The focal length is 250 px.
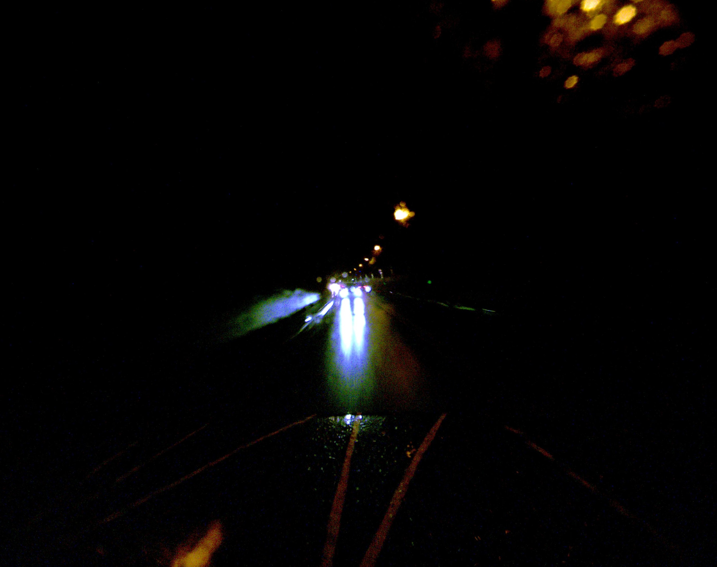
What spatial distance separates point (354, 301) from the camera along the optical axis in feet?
92.9

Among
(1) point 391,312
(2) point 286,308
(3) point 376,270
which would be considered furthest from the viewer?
(3) point 376,270

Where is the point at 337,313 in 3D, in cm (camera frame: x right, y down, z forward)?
(-125, 156, 1431)

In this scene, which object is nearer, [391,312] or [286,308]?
[286,308]

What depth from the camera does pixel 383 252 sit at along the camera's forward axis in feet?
88.9

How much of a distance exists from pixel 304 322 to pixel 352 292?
17.9 m

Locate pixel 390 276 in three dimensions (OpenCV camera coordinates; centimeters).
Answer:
(532, -168, 4335)

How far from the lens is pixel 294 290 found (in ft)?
44.6

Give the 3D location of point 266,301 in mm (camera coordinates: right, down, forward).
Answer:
(-3449, 565, 9336)

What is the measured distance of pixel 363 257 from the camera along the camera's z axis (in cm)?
3301

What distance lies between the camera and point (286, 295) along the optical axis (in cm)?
1200

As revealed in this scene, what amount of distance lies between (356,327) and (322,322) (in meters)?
2.21

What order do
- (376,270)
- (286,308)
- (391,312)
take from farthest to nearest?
(376,270) → (391,312) → (286,308)

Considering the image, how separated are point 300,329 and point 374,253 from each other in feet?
68.2

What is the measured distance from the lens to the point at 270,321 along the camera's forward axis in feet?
31.0

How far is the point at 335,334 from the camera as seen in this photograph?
845 centimetres

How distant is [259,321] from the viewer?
8.38 metres

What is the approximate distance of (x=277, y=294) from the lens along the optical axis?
10.6 meters

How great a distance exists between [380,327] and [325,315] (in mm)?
4738

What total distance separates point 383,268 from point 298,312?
35.2 meters

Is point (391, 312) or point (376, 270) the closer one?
point (391, 312)

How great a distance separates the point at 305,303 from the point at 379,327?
734 cm
